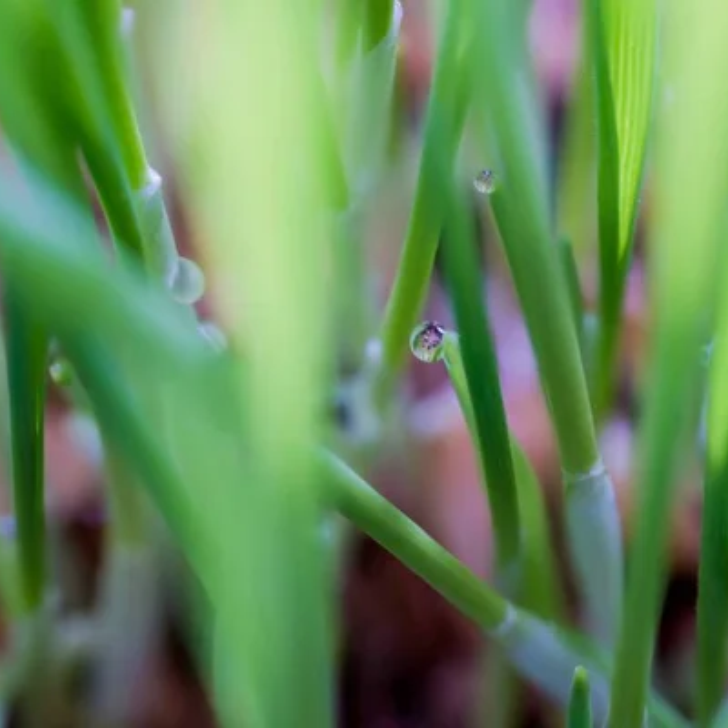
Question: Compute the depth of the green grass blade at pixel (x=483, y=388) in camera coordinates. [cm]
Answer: About 12.4 centimeters from the camera.

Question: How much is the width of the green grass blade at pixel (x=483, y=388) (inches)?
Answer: Looks like 0.1 inches.

